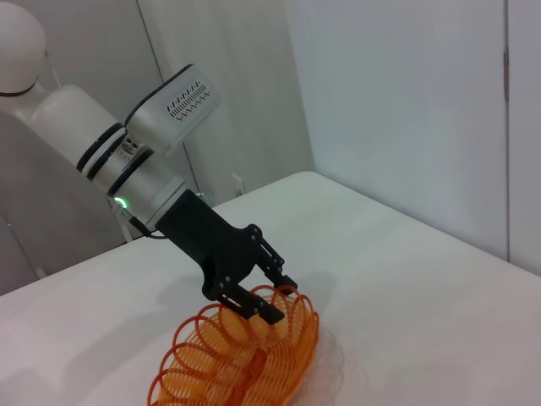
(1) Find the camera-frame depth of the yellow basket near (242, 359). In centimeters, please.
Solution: 45.3 cm
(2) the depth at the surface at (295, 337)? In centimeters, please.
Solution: 45.7 cm
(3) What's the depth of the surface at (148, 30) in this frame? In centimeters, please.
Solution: 184.3 cm
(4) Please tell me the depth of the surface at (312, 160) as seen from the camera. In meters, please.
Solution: 0.938 m
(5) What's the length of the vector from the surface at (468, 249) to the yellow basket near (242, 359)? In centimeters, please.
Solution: 31.8 cm
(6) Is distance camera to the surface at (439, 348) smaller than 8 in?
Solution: no
